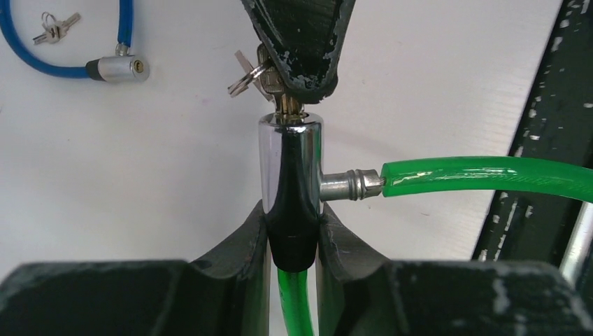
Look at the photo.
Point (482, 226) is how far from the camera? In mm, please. Point (482, 226) sits about 222 mm away.
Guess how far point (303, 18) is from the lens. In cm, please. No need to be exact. Depth: 8 cm.
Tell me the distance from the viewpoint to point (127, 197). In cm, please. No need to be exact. Point (127, 197) sits about 30 cm away.
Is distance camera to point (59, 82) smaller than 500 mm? Yes.
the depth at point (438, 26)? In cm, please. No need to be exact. That's 24 cm.
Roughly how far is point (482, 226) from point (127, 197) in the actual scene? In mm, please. Straight line: 322 mm.
